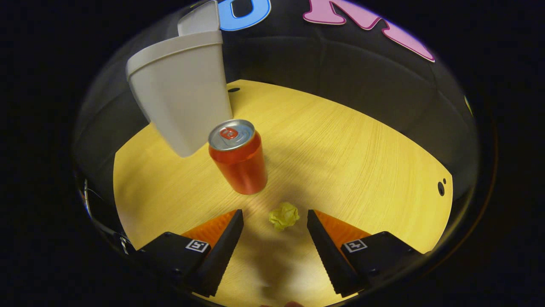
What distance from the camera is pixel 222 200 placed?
0.209m

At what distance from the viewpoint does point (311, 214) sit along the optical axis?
0.133 m

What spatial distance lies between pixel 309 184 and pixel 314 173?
0.092 ft

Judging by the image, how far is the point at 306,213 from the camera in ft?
0.636

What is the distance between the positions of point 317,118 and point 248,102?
237 millimetres

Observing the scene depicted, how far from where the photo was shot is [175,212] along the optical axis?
18.5 centimetres

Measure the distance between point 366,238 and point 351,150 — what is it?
257 millimetres

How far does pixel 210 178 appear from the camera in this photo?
23.7cm

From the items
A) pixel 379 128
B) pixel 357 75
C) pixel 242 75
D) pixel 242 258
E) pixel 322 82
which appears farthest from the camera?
pixel 242 75

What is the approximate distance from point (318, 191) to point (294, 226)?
7.9cm

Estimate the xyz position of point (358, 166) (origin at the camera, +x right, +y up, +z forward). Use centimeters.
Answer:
(17.9, -2.3, 24.7)

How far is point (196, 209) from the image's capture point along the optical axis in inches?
7.65

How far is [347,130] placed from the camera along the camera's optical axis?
0.320 metres

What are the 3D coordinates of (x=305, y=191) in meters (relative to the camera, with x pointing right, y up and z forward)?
(0.055, -0.065, 0.221)

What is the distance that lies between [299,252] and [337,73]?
515 mm

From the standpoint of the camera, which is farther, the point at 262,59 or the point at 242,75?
the point at 242,75

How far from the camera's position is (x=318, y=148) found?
0.283 m

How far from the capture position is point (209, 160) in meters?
0.265

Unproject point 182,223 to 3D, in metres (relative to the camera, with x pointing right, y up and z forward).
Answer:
(-0.161, -0.132, 0.174)

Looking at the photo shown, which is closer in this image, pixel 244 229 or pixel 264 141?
pixel 244 229

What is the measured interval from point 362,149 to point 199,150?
1.270ft

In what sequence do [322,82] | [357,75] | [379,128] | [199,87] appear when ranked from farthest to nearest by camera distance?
[322,82] > [379,128] > [357,75] > [199,87]

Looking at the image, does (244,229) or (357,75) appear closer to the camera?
(244,229)
